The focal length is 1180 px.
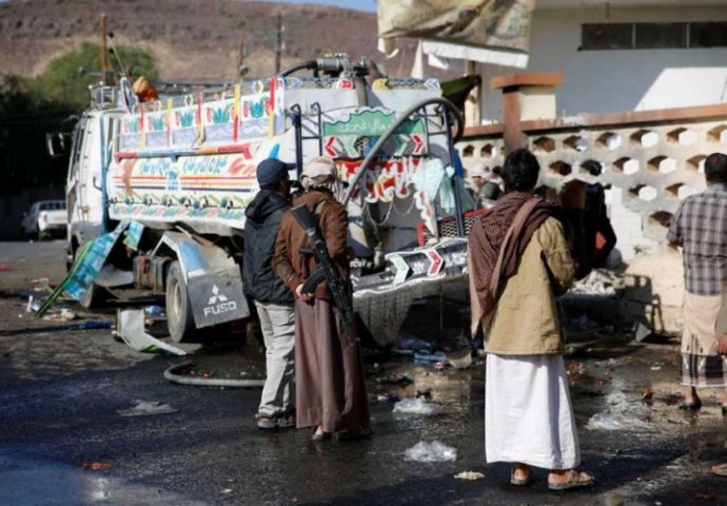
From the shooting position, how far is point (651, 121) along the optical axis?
452 inches

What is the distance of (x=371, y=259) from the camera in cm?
1059

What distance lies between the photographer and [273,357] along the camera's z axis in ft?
25.7

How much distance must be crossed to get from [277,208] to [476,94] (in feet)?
33.7

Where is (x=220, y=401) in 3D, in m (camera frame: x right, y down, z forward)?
(-1.09, 1.13, 8.97)

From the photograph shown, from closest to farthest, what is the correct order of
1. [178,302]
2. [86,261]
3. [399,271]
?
[399,271], [178,302], [86,261]

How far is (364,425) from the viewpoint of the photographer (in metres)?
7.39

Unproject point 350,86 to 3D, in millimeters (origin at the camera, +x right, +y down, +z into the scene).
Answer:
(-120, -1512, 10734)

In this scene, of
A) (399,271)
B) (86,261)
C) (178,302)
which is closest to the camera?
(399,271)

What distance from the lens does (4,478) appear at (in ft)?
21.9

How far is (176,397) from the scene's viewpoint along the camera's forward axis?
9164 mm

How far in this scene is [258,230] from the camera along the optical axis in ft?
26.2

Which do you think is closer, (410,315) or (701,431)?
(701,431)

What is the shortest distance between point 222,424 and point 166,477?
1432 mm

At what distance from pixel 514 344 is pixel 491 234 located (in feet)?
1.91

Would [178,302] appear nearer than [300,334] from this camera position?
No

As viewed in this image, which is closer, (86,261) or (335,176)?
(335,176)

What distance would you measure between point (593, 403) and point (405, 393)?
145 centimetres

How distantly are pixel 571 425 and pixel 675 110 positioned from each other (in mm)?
5915

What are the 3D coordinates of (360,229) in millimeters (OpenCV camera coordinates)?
(-24, -212, 10539)

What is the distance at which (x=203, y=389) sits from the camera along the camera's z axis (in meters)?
9.47

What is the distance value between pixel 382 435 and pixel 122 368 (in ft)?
13.0

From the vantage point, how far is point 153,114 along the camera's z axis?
1376 cm
